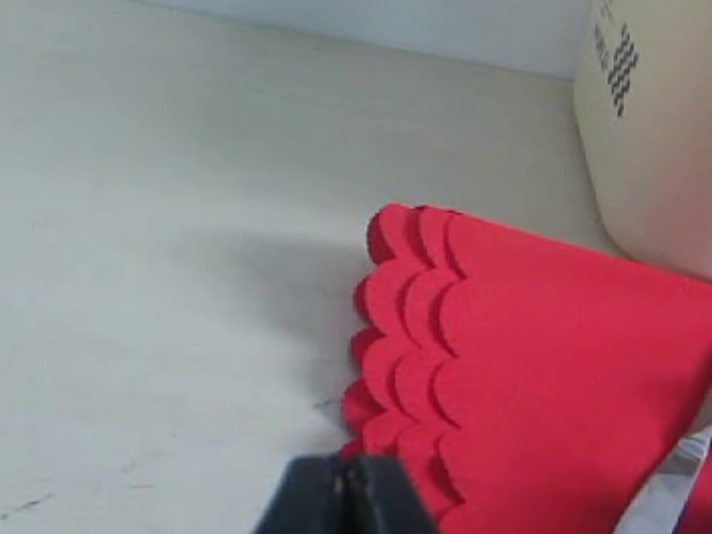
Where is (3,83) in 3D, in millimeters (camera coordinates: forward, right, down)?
(558, -200, -104)

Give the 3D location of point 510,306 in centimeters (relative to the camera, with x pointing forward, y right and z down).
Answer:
(43.7, 6.8, 1.7)

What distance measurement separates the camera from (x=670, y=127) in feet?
1.53

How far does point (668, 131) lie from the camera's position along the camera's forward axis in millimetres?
468

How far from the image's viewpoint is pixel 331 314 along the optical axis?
0.44 meters

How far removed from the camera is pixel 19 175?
19.13 inches

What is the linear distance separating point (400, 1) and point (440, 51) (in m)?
0.04

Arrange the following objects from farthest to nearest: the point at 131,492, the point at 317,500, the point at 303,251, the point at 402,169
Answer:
1. the point at 402,169
2. the point at 303,251
3. the point at 131,492
4. the point at 317,500

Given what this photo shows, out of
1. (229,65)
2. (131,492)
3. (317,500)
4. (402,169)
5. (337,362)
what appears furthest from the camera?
(229,65)

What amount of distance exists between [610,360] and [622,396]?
2.1 centimetres

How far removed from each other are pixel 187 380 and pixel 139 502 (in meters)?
0.06

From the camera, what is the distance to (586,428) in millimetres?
392

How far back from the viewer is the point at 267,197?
1.660 feet

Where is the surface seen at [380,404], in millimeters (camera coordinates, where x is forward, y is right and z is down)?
(382, 9, 53)

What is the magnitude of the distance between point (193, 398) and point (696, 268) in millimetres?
253

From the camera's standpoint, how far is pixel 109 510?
33.4cm

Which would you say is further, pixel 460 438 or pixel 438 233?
pixel 438 233

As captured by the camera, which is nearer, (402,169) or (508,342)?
(508,342)

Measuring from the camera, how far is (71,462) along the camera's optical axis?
34.8 cm

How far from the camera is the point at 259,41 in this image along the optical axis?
25.89 inches

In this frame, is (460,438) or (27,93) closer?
(460,438)

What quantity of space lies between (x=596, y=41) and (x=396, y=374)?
0.30 metres

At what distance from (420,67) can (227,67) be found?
0.431ft
